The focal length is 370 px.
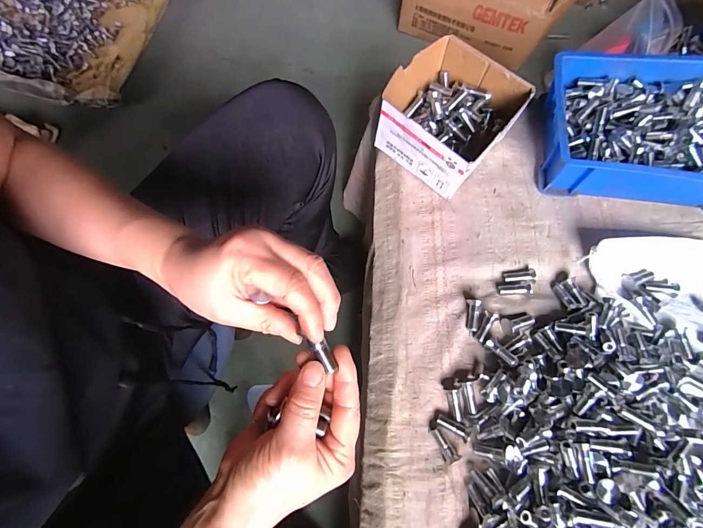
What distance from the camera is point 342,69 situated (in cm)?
99.5

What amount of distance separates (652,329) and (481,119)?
1.049 ft

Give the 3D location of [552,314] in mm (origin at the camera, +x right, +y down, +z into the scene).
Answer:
(236, 59, 433)

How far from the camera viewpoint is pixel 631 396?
379 millimetres

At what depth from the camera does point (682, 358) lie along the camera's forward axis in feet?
1.337

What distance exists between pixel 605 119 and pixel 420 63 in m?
0.246

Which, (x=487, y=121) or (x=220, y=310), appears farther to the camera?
(x=487, y=121)

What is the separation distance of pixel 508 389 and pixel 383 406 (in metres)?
0.129

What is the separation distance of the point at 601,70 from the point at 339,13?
0.872 meters

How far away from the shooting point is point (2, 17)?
38.90 inches

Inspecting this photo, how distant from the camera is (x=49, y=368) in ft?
0.713

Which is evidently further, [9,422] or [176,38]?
[176,38]

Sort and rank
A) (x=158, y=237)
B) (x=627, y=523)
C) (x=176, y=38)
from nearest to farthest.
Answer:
(x=158, y=237) → (x=627, y=523) → (x=176, y=38)

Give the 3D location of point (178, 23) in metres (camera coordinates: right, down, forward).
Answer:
(-0.474, -0.660, 1.012)

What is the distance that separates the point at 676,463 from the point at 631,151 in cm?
34.9

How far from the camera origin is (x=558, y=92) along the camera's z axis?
0.494 m

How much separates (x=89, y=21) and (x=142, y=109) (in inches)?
13.97

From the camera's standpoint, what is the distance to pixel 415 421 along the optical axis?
0.387m

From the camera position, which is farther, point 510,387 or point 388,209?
point 388,209

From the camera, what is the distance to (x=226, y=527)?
0.218 m

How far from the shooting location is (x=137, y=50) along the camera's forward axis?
0.954m

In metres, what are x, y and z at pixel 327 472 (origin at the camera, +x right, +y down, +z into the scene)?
(-0.015, 0.130, 0.230)

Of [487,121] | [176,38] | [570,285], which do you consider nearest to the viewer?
[570,285]
